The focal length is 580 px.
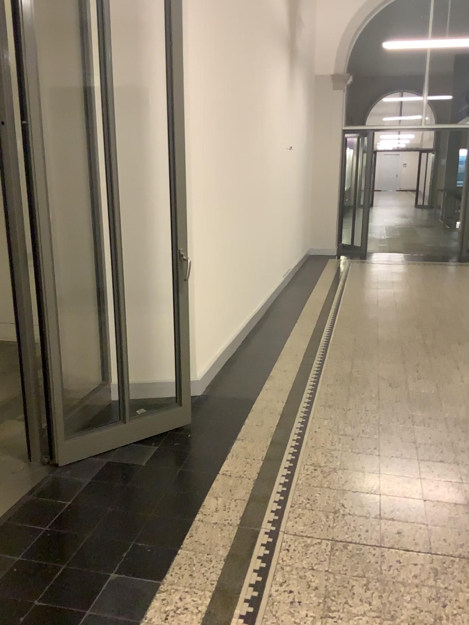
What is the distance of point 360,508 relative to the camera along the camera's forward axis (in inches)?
104

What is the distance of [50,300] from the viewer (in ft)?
9.19

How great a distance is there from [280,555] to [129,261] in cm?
208

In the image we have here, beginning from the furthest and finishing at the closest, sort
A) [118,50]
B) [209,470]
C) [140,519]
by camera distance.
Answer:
[118,50]
[209,470]
[140,519]

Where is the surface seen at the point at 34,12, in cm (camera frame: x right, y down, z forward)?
(-87, -130, 253)

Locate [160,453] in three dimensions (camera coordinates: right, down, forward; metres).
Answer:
(-0.40, 0.76, 3.15)

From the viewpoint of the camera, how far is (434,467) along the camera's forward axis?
118 inches

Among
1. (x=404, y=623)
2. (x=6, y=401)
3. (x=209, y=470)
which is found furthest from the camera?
(x=6, y=401)

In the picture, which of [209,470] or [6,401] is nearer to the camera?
[209,470]

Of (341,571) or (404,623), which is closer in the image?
(404,623)

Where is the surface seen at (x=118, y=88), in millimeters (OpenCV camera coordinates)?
(-675, -1306, 3408)

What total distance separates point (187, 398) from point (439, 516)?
5.07ft

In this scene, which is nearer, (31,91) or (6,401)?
(31,91)

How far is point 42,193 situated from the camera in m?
2.69

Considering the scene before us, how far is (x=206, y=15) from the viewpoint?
386cm

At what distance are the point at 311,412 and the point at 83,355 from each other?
1.52m

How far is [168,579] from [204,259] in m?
2.35

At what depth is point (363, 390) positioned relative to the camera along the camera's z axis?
4050 mm

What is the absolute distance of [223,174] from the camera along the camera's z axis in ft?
14.3

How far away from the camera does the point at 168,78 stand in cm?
299

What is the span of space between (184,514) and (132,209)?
188 centimetres

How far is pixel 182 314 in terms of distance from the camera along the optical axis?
131 inches

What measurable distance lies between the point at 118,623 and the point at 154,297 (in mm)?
2100
